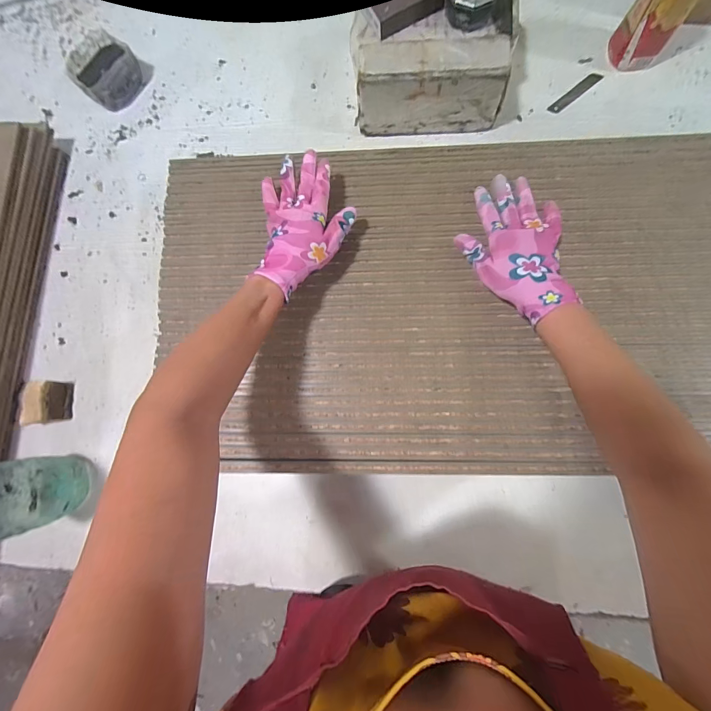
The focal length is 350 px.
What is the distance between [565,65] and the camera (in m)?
0.559

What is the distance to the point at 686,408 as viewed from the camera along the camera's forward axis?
411mm

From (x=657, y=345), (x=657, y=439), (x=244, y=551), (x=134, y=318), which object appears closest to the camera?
(x=657, y=439)

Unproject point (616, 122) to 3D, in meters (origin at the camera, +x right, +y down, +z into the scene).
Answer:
(0.406, -0.363, 0.539)

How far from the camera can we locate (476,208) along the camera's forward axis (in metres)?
0.451

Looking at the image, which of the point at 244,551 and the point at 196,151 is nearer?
the point at 244,551

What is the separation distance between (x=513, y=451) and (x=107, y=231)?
697 millimetres

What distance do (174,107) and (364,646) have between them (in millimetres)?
793

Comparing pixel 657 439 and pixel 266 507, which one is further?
pixel 266 507

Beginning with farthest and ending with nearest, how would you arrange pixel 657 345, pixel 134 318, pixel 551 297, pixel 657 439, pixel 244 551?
pixel 134 318, pixel 244 551, pixel 657 345, pixel 551 297, pixel 657 439

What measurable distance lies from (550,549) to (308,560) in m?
0.326

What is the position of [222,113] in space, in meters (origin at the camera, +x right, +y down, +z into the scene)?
(-0.227, -0.411, 0.589)

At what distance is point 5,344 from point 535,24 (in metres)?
0.981

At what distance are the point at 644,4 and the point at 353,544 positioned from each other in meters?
0.849

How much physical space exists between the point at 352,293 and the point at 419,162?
0.207 m

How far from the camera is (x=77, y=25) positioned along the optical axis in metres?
0.637

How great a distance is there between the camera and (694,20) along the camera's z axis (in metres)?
0.545

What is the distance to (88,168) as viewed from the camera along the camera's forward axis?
23.28 inches

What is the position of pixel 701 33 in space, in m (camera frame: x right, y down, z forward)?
(0.548, -0.511, 0.548)

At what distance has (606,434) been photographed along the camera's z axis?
13.07 inches

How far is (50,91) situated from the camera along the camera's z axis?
0.620 m

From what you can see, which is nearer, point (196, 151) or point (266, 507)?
point (266, 507)

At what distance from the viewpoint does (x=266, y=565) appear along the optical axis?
0.484m
